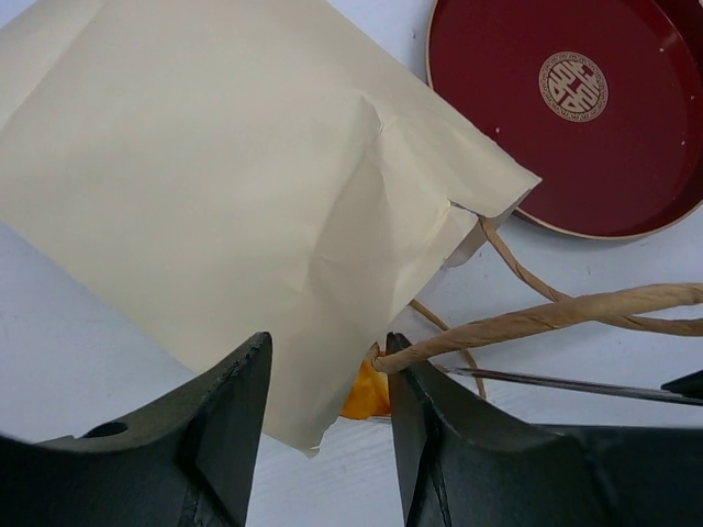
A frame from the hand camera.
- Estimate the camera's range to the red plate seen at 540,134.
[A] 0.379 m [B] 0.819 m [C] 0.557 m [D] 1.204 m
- [A] 0.379 m
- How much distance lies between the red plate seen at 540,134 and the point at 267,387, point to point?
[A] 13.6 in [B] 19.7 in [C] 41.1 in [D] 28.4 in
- [A] 13.6 in
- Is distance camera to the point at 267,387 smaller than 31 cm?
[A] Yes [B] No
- [A] Yes
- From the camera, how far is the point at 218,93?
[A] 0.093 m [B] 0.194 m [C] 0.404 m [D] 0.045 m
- [B] 0.194 m
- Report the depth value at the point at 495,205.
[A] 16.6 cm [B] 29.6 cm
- [A] 16.6 cm
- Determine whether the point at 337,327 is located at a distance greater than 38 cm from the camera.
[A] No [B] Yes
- [A] No
